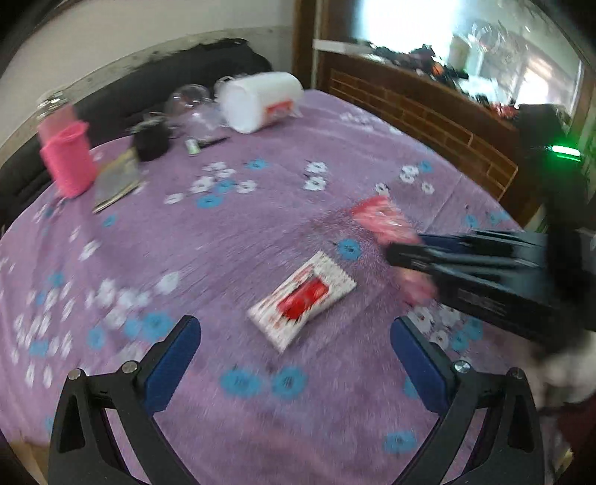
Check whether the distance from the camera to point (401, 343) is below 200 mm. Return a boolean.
True
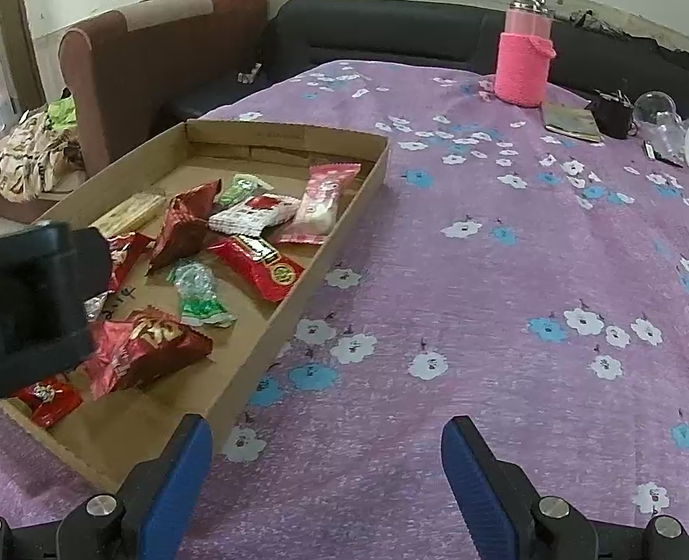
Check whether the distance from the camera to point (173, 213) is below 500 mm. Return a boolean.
True
